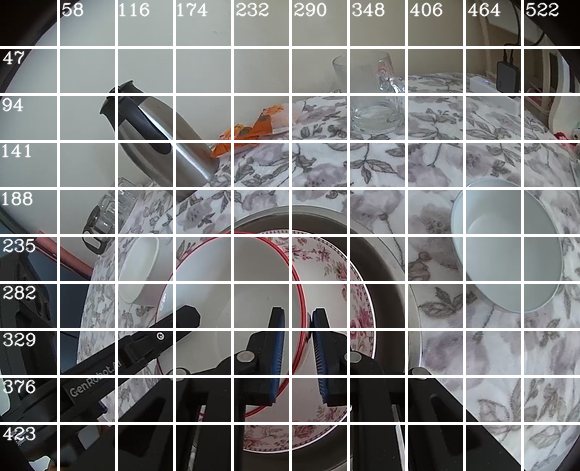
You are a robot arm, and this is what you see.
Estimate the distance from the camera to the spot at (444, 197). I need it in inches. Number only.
7.5
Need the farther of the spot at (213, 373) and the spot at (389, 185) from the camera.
spot at (389, 185)
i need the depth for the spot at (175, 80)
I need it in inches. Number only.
13.9
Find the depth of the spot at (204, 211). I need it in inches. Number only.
13.5
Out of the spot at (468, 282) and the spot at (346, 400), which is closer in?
spot at (346, 400)
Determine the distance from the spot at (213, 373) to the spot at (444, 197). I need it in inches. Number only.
9.8
